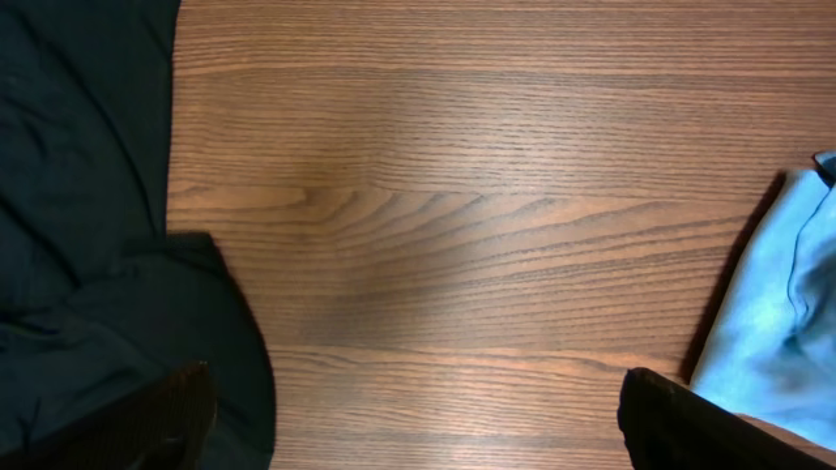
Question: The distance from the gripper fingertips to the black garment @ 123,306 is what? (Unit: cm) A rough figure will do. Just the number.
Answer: 31

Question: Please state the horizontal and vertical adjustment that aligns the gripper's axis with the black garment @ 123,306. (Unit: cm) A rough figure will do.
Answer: left 22, down 11

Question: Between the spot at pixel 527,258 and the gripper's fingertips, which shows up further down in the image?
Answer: the gripper's fingertips

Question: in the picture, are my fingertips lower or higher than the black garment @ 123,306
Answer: lower

